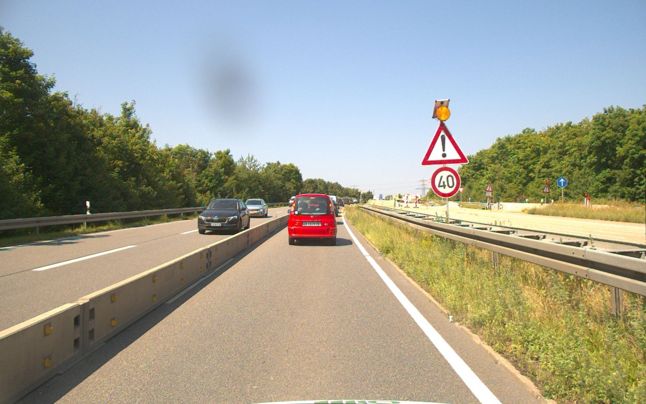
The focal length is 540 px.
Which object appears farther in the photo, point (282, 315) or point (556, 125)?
point (556, 125)

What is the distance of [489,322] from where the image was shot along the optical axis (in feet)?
19.3

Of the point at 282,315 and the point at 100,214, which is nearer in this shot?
the point at 282,315

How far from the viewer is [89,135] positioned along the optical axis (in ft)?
102

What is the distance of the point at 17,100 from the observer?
24424 mm

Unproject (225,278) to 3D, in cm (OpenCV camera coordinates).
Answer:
(-197, 147, 1049)

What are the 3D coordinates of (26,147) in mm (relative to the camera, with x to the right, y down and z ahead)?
(-14218, -2298, 25578)

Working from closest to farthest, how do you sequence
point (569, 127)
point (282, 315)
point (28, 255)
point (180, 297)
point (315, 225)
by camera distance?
point (282, 315) → point (180, 297) → point (28, 255) → point (315, 225) → point (569, 127)

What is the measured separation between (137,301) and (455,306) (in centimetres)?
407

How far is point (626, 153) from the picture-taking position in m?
51.8

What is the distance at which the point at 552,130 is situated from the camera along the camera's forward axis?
75.7m

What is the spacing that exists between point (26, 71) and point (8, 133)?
294 cm

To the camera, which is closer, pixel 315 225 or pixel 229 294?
pixel 229 294

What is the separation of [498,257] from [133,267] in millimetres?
7788

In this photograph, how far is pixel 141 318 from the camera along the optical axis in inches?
273

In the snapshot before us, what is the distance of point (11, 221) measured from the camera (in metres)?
20.6

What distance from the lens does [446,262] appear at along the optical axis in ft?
31.5

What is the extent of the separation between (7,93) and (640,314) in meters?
26.5

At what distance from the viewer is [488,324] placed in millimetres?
6207

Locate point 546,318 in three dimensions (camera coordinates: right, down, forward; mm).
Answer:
(2321, 1214, 5780)

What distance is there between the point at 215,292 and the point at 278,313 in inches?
79.5

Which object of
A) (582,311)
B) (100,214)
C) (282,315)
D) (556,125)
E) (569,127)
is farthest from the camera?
(556,125)

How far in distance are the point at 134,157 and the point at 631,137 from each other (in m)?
43.8
